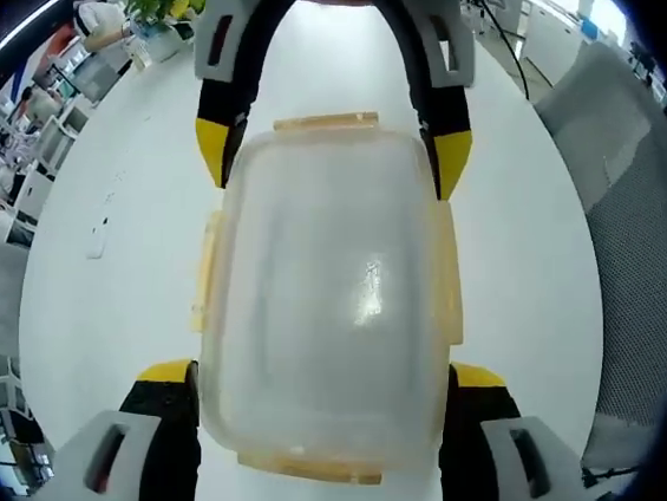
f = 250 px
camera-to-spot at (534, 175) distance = 18 centimetres
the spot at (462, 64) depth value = 7 centimetres
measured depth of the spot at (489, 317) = 15 centimetres
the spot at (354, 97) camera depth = 24 centimetres
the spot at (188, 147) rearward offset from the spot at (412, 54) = 17 centimetres
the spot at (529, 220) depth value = 17 centimetres
